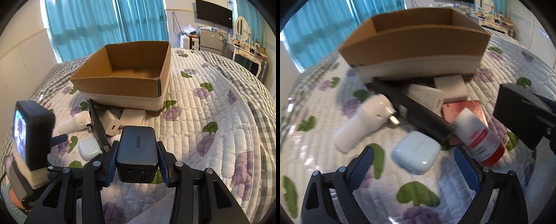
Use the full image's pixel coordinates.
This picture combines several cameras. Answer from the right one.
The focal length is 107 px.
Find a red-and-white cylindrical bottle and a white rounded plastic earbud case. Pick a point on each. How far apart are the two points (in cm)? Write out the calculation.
Red-and-white cylindrical bottle: pixel (478, 135), depth ≈ 10.1 cm
White rounded plastic earbud case: pixel (415, 153), depth ≈ 11.2 cm
Gap across the image ≈ 7.2 cm
Depth gap = 11.2 − 10.1 = 1.1 cm
Straight-line distance = √(gap across the image² + depth gap²) = √(7.2² + 1.1²) = 7.3 cm
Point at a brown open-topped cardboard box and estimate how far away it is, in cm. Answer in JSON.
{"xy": [414, 42], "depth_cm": 10.4}
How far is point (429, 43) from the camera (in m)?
0.105
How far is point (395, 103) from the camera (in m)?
0.142
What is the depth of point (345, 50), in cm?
9.7
